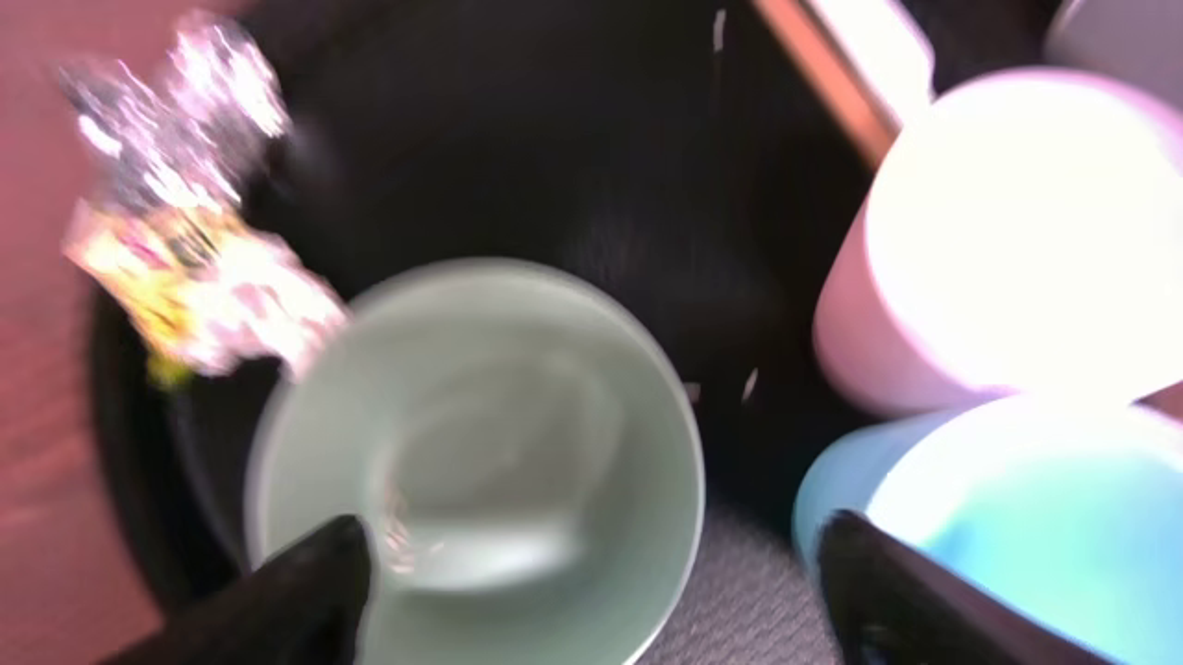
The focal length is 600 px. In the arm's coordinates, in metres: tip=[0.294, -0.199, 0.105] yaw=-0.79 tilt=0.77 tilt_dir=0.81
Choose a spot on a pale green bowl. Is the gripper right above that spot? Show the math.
Pale green bowl: at (477, 435)
Where the gripper would land: (601, 537)
Offset right in the image ≈ -0.042 m
Offset up in the image ≈ 0.033 m
Image right, in the arm's axes = (cos(yaw), sin(yaw)) = (cos(-0.79), sin(-0.79)) = (0.704, -0.710)
Image up, in the arm's axes = (-sin(yaw), cos(yaw)) = (0.710, 0.704)
Move = offset right * image right + offset up * image up = -0.042 * (0.704, -0.710) + 0.033 * (0.710, 0.704) = (-0.006, 0.053) m
Target = tip + move = (0.294, -0.199) + (-0.006, 0.053) = (0.288, -0.146) m
Distance to move = sqrt((-0.006)^2 + 0.053^2) = 0.053 m
Lined up (within 0.02 m)? 0.053 >= 0.02, so no
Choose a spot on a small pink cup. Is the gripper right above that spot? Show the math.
Small pink cup: at (999, 241)
Where the gripper would land: (601, 537)
Offset right in the image ≈ 0.087 m
Offset up in the image ≈ 0.063 m
Image right, in the arm's axes = (cos(yaw), sin(yaw)) = (cos(-0.79), sin(-0.79)) = (0.704, -0.710)
Image up, in the arm's axes = (-sin(yaw), cos(yaw)) = (0.710, 0.704)
Move = offset right * image right + offset up * image up = 0.087 * (0.704, -0.710) + 0.063 * (0.710, 0.704) = (0.106, -0.017) m
Target = tip + move = (0.294, -0.199) + (0.106, -0.017) = (0.400, -0.216) m
Distance to move = sqrt(0.106^2 + (-0.017)^2) = 0.107 m
Lined up (within 0.02 m)? 0.107 >= 0.02, so no
